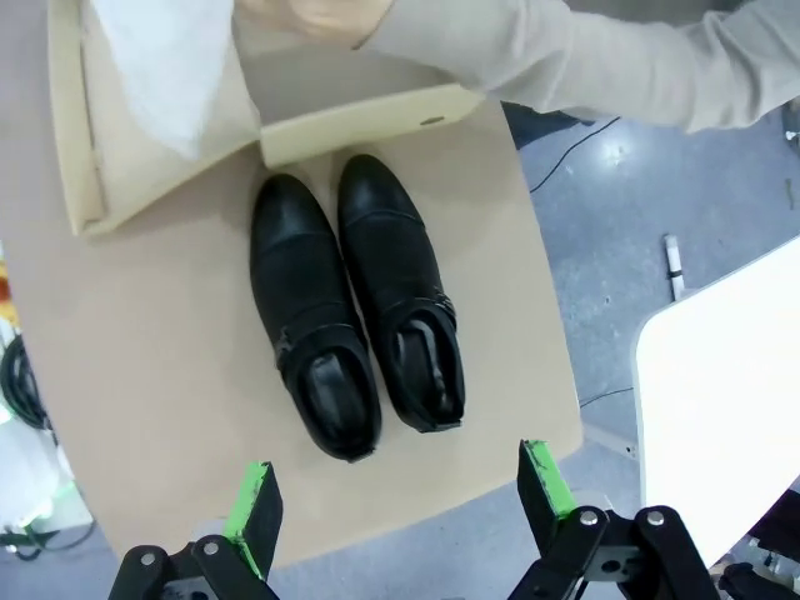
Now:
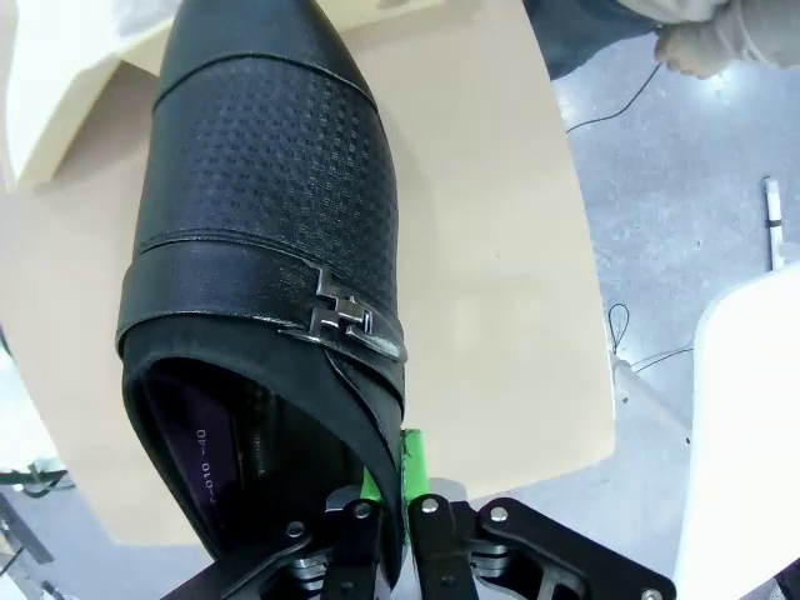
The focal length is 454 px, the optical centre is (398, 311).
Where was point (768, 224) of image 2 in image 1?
[669, 275]
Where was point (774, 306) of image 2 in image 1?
[685, 325]
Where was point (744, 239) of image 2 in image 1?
[648, 291]
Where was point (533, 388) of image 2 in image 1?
[522, 398]
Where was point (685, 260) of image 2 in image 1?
[597, 316]
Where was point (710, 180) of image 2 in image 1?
[614, 244]
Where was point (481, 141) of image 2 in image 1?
[480, 219]
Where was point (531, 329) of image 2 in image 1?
[518, 353]
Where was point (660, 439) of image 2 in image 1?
[591, 478]
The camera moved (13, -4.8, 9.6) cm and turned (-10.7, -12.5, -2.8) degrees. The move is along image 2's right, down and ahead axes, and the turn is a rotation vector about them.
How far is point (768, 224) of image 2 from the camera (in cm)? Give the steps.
Same point in image 1: (669, 275)
Lens distortion: too large to triangulate
Estimated depth ≈ 118.1 cm
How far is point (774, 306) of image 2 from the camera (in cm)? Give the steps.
Same point in image 1: (685, 325)
Lens distortion: too large to triangulate
Estimated depth ≈ 35.7 cm
